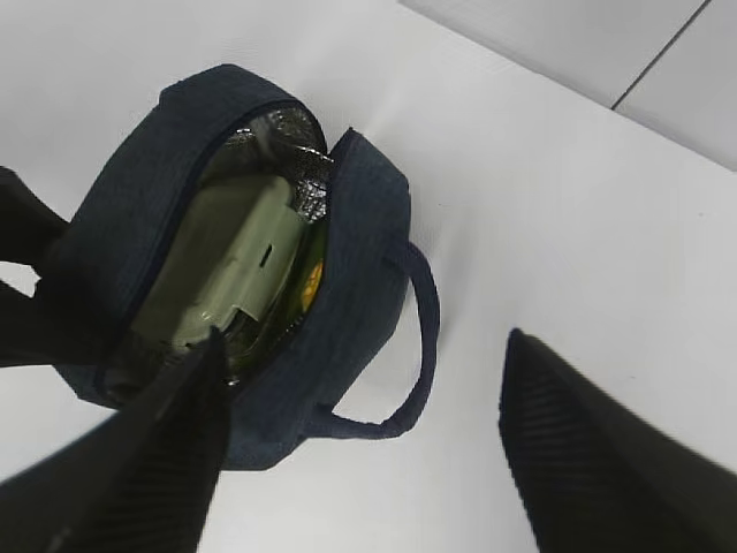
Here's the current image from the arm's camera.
Determine whether point (515, 513) or the sage-green ribbed-lid lunch box at (236, 271) is closer to the camera.

the sage-green ribbed-lid lunch box at (236, 271)

Need depth of point (585, 348) from the camera. (Unit: mm)

483 mm

Need to know the nearer one: point (156, 192) or point (271, 154).

point (156, 192)

